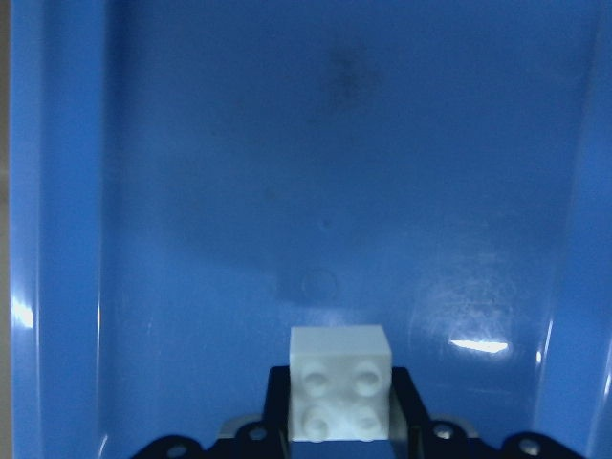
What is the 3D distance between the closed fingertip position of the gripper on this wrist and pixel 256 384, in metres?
0.076

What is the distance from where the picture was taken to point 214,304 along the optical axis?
0.218 meters

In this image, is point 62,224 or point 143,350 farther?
point 143,350

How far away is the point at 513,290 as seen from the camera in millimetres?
209

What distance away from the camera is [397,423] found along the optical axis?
0.440 ft

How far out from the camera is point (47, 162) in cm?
18.6

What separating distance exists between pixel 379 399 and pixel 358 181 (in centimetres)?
9.9

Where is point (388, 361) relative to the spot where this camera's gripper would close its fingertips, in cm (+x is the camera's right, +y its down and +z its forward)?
(1.3, -1.6, -1.9)

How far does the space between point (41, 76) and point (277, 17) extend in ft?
0.333

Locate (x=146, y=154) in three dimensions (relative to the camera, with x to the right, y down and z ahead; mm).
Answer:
(-77, -36, 210)

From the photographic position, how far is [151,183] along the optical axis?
0.212 m

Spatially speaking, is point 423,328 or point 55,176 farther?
point 423,328

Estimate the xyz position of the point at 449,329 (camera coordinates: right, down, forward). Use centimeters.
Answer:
(6.8, 4.7, 21.3)

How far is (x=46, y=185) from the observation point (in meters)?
0.187

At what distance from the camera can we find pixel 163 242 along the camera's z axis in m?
0.215

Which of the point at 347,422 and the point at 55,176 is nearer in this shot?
the point at 347,422

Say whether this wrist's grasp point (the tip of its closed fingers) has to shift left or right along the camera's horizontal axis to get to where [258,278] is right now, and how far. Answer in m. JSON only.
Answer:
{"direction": "left", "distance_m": 0.037}

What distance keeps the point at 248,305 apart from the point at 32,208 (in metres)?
0.102

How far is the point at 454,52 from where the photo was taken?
0.643 ft

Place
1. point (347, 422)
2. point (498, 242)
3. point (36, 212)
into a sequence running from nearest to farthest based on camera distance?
point (347, 422), point (36, 212), point (498, 242)

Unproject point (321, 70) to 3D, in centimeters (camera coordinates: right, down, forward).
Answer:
(0.6, -7.3, 20.0)

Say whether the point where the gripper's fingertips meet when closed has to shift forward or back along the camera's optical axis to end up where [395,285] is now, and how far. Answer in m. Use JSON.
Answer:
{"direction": "forward", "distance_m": 0.050}

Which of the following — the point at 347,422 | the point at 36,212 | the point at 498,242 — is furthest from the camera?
the point at 498,242

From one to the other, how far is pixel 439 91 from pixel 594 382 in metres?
0.141

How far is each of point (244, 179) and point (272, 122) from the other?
0.096 ft

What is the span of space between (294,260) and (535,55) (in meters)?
0.141

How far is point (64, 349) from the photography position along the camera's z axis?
8.09 inches
